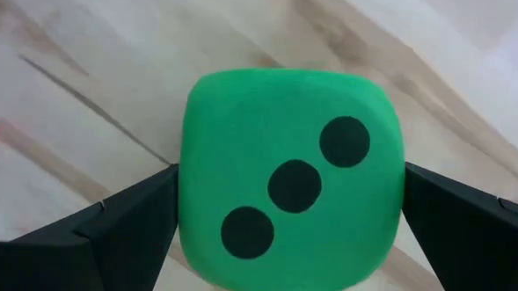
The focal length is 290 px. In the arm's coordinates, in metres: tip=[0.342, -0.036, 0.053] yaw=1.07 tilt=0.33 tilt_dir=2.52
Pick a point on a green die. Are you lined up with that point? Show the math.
Green die: at (292, 162)
Where the gripper would land: (298, 179)
Offset right in the picture ≈ -0.005 m
Offset up in the picture ≈ 0.009 m
Picture right, in the arm's axes = (cos(yaw), sin(yaw)) = (cos(1.07), sin(1.07)) = (0.480, 0.877)
Picture up, in the arm's axes = (-sin(yaw), cos(yaw)) = (-0.877, 0.480)
Move = offset right × picture right + offset up × picture up = -0.005 × (0.480, 0.877) + 0.009 × (-0.877, 0.480) = (-0.010, 0.000) m
Goal = tip + move = (0.342, -0.036) + (-0.010, 0.000) = (0.332, -0.036) m
Distance to move = √((-0.010)² + 0.000²) = 0.010 m
Lined up (within 0.02 m)? 0.010 < 0.02, so yes
